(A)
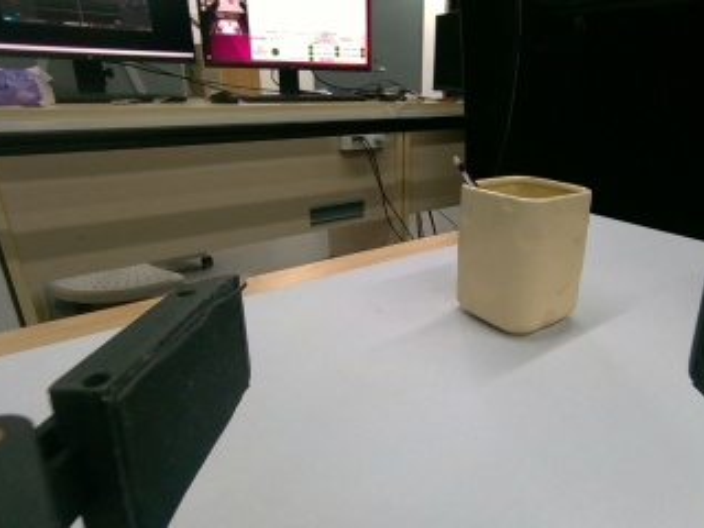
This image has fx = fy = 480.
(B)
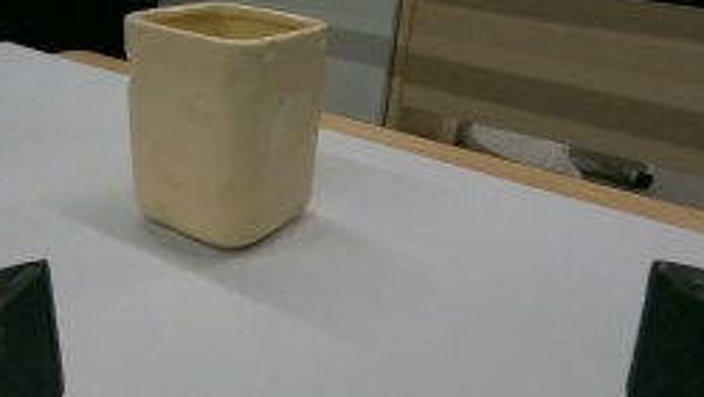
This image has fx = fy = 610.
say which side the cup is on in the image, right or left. left
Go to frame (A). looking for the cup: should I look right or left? right
